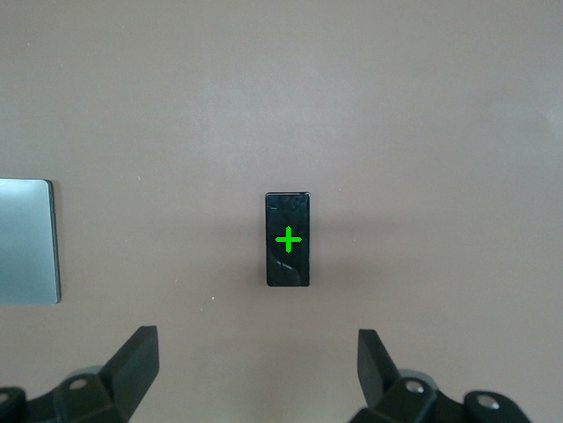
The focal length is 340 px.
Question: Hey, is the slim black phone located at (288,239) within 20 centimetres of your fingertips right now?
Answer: No.

